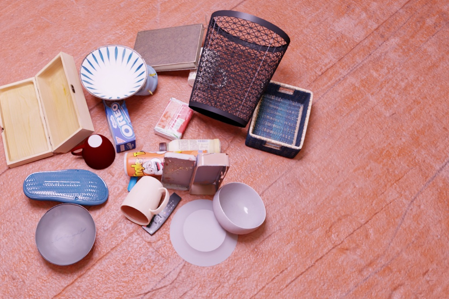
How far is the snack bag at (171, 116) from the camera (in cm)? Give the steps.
Endpoints: (182, 101), (164, 137)
Real size ≈ 11.2 cm
Size in the image = √((182 − 164)² + (137 − 101)²) = 40 px
Focal length ≈ 430 px
Depth = focal length × real size / size in the image = 430 × 11.2 / 40 = 120.4 cm
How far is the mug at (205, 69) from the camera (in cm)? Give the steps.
Endpoints: (215, 51), (215, 88)
Real size ≈ 10.6 cm
Size in the image = 88 − 51 = 37 px
Depth = focal length × real size / size in the image = 430 × 10.6 / 37 = 123.2 cm
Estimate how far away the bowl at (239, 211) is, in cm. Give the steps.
Endpoints: (212, 208), (265, 208)
Real size ≈ 13.2 cm
Size in the image = 265 − 212 = 53 px
Depth = focal length × real size / size in the image = 430 × 13.2 / 53 = 107.1 cm
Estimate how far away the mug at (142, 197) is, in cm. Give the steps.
Endpoints: (160, 182), (129, 219)
Real size ≈ 12.2 cm
Size in the image = √((160 − 129)² + (219 − 182)²) = 48 px
Depth = focal length × real size / size in the image = 430 × 12.2 / 48 = 109.3 cm
